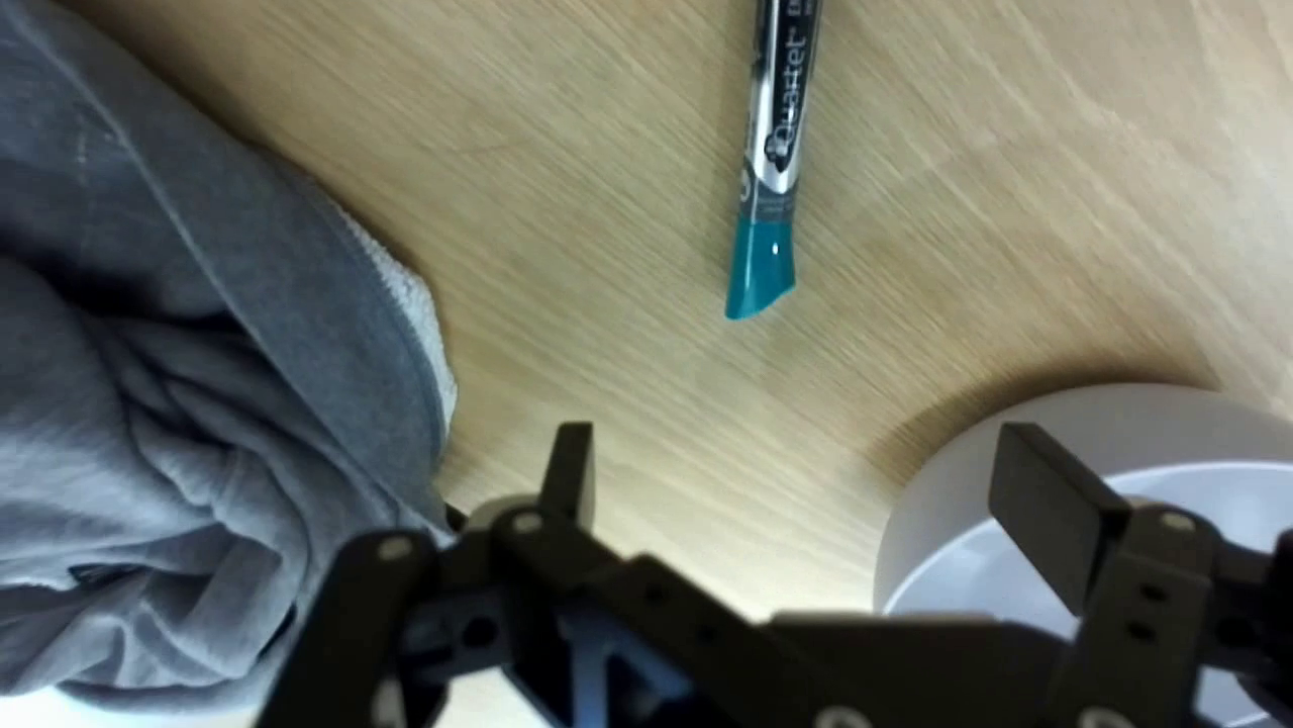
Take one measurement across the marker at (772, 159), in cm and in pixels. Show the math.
Real span ≈ 1.5 cm
Opposite edges: (744, 156), (799, 162)
Span in the image = √((799 − 744)² + (162 − 156)²) = 55 px
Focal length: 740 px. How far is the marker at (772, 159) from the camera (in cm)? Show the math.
Depth = focal length × real span / span in the image = 740 × 1.5 / 55 = 20.2 cm
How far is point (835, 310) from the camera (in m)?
0.249
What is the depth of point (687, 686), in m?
0.078
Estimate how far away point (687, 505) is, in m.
0.316
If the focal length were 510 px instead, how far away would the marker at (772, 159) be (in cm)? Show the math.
Depth = focal length × real span / span in the image = 510 × 1.5 / 55 = 13.9 cm
